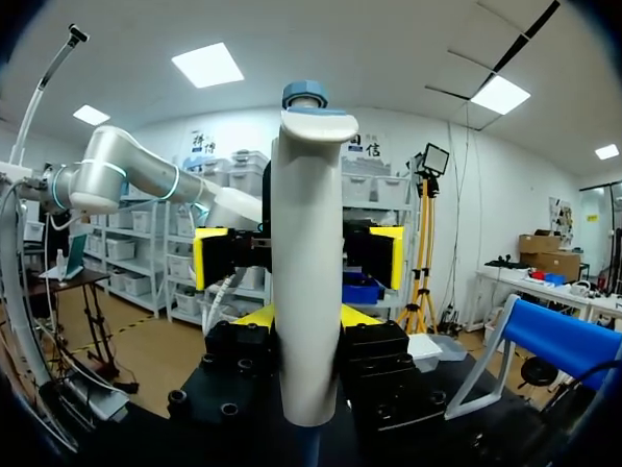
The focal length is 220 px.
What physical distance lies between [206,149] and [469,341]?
3.86m

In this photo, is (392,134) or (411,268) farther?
(392,134)

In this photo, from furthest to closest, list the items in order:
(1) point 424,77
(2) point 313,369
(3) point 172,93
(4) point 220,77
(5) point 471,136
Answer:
1. (5) point 471,136
2. (3) point 172,93
3. (4) point 220,77
4. (1) point 424,77
5. (2) point 313,369

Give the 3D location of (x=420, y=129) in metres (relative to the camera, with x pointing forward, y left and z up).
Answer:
(2.248, -1.354, 1.261)

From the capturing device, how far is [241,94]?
210.0cm

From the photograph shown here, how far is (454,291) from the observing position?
2199mm

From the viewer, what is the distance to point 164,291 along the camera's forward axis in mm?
2123

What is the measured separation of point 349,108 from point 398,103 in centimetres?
60.2

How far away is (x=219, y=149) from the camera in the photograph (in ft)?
7.93

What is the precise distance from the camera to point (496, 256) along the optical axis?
2166 millimetres

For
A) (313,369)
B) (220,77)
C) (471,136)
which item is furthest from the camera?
(471,136)

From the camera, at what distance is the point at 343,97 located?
7.018 ft

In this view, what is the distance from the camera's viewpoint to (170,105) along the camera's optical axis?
2132 mm

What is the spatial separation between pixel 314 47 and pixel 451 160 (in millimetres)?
2036

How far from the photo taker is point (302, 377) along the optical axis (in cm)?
7.5

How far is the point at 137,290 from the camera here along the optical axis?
6.733 ft

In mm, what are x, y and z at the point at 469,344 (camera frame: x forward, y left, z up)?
(1660, -1679, -1198)

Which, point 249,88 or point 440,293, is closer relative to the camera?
point 249,88

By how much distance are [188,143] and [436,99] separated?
123.87 inches

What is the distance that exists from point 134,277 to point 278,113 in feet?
9.10

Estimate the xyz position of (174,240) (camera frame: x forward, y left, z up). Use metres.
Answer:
(1.916, 1.376, -0.080)

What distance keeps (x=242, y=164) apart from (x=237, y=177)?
13.3 cm
